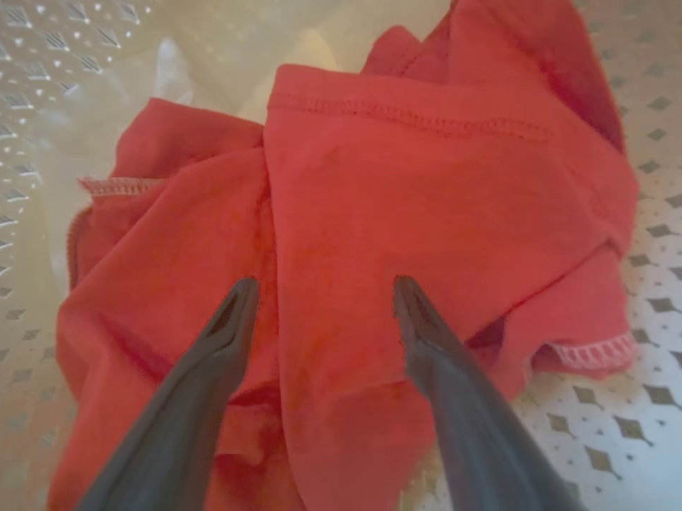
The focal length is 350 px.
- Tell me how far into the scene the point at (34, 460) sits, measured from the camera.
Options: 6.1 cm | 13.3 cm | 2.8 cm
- 13.3 cm
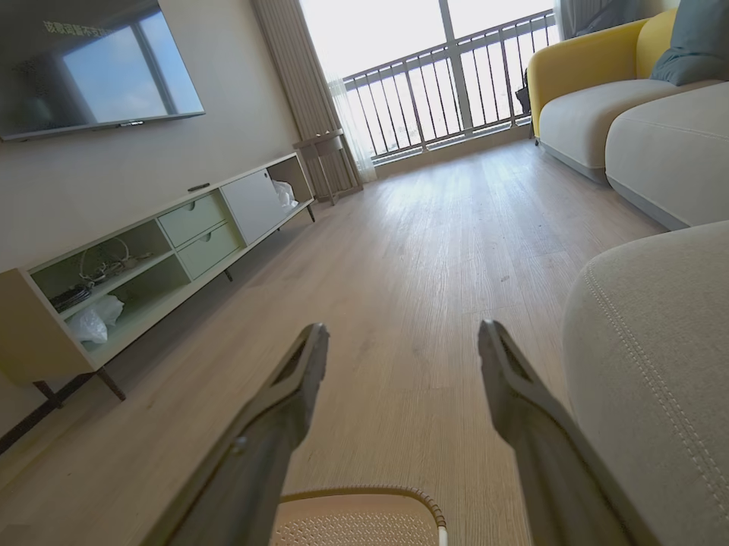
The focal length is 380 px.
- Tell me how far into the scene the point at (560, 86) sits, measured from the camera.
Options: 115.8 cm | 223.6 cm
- 223.6 cm
